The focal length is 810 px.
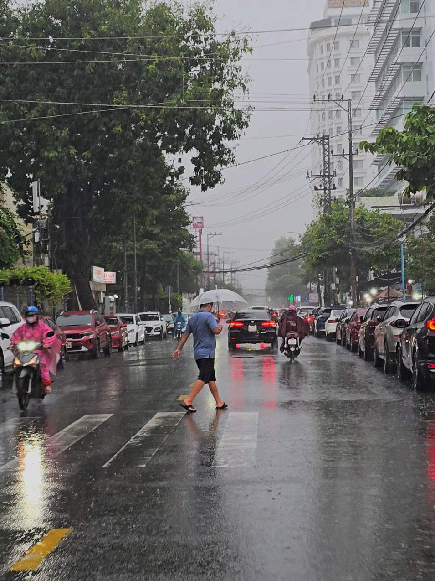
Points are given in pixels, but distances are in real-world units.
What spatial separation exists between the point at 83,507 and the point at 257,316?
23.0 m

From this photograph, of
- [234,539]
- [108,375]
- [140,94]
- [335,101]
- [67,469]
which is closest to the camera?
[234,539]

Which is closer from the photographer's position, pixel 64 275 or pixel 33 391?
pixel 33 391

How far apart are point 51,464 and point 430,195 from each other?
380 inches

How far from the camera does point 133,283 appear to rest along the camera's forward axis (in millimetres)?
64625

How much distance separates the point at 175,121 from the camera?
33281 millimetres

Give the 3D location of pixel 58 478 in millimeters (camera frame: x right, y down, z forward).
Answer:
(-1518, 1795, 7711)

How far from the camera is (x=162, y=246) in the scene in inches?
2427

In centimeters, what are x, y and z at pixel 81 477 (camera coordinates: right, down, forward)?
(-130, 178, 772)

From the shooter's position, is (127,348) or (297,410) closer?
(297,410)

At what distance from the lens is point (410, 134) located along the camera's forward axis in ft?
50.1

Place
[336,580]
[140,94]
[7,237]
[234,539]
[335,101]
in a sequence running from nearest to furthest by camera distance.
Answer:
[336,580], [234,539], [7,237], [140,94], [335,101]

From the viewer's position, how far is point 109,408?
42.7 ft

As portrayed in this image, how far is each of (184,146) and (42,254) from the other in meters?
10.4

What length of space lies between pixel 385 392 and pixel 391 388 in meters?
0.90

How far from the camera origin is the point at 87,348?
1070 inches

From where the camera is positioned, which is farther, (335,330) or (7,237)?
(335,330)

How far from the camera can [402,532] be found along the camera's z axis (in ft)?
18.0

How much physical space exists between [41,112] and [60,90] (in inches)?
46.8

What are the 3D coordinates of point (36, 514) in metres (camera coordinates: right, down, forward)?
(-1.42, 1.75, 6.30)

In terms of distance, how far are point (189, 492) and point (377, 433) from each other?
12.1ft

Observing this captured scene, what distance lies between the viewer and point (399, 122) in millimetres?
76750

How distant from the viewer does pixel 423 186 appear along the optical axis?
1572 centimetres
